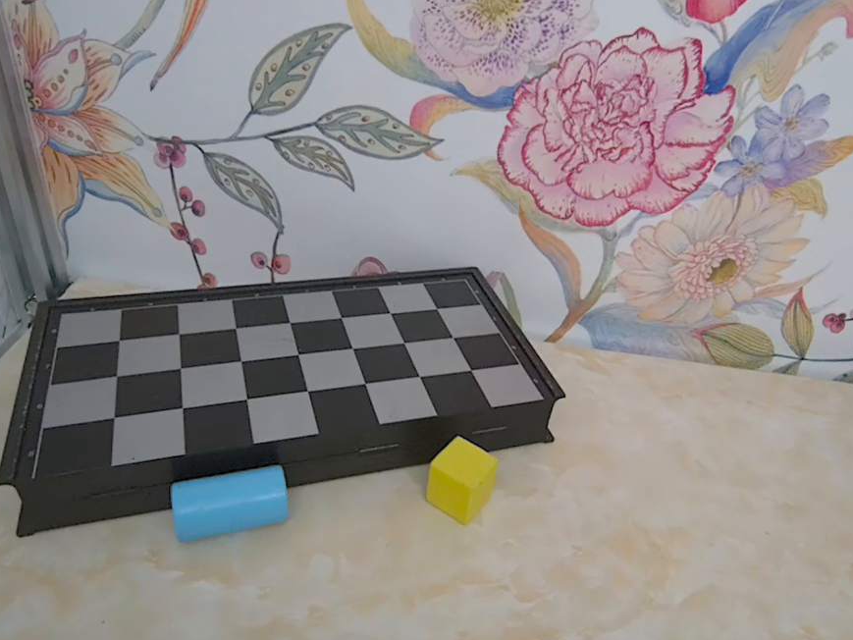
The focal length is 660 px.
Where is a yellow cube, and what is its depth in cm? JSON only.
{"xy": [461, 477], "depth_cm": 36.6}
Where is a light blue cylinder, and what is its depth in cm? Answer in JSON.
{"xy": [230, 503], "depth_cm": 34.2}
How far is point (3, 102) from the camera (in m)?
0.46
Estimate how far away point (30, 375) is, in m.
0.38
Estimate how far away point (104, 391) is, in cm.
37.8
